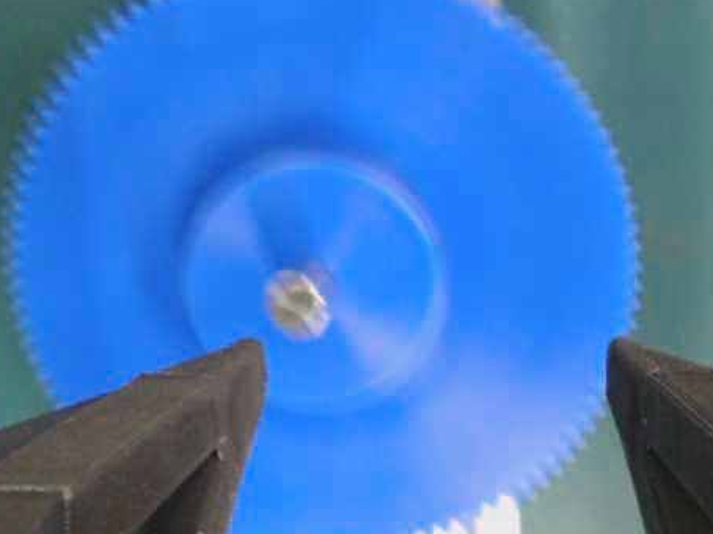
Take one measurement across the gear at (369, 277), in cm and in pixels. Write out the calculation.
Actual size ≈ 15.5 cm
Edges: (85, 54), (582, 444)
Size in the image = √((582 - 85)² + (444 - 54)²) = 632 px
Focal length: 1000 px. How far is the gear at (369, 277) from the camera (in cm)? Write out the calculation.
Distance = focal length · actual size / size in the image = 1000 · 15.5 / 632 = 24.5 cm
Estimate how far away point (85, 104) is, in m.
0.240
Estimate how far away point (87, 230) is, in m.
0.247
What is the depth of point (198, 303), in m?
0.242
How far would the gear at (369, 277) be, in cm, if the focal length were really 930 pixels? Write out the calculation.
Distance = focal length · actual size / size in the image = 930 · 15.5 / 632 = 22.8 cm
